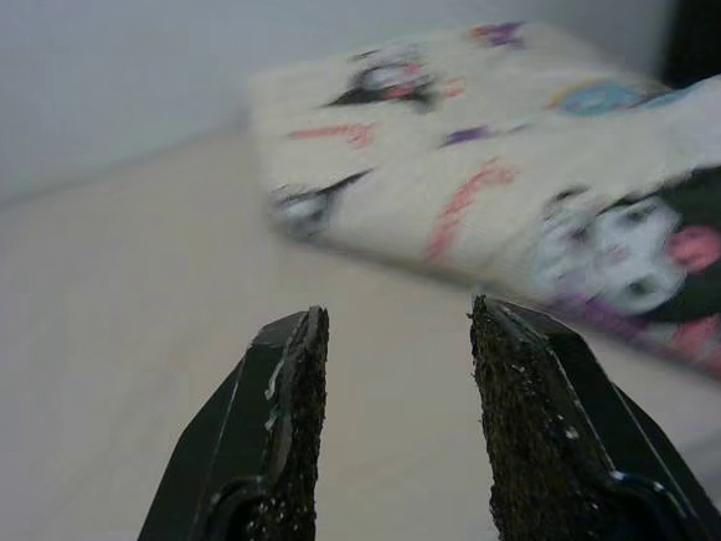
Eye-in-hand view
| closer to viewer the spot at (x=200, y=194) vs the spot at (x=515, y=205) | spot at (x=515, y=205) |
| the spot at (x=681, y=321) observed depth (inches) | 17 |
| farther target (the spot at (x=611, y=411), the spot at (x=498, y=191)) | spot at (x=498, y=191) |
